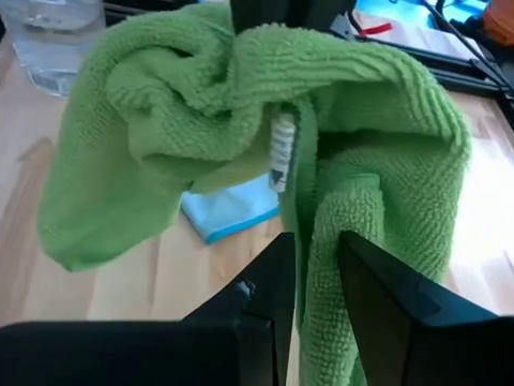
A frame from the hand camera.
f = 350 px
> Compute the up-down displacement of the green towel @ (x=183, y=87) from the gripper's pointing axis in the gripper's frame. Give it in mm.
Jog 49 millimetres up.
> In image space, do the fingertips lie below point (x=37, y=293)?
No.
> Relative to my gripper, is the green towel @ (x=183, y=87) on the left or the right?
My answer: left.
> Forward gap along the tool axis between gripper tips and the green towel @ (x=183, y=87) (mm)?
Roughly 11 millimetres ahead of the tips.
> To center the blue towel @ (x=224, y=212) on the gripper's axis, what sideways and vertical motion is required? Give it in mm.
It's 77 millimetres left and 82 millimetres down.
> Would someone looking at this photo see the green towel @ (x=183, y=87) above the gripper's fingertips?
Yes.
